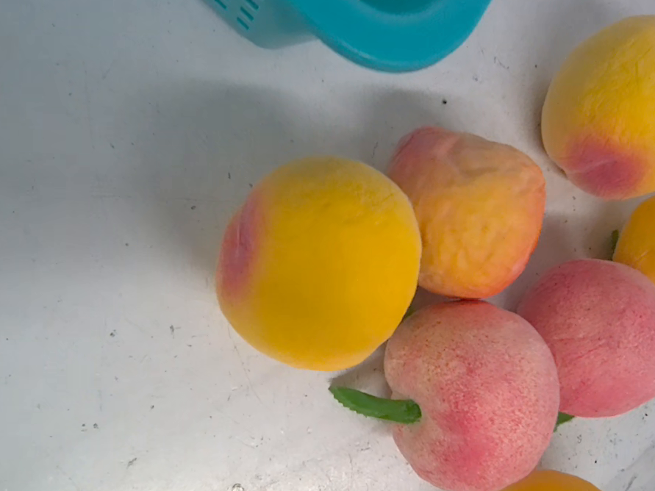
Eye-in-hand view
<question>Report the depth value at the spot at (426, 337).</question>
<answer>About 0.210 m</answer>
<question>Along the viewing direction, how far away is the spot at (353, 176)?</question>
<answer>About 0.173 m</answer>
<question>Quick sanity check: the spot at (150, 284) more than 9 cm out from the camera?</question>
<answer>Yes</answer>
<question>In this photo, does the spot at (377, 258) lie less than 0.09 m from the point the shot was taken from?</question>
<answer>No</answer>
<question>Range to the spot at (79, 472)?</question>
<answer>About 0.193 m</answer>
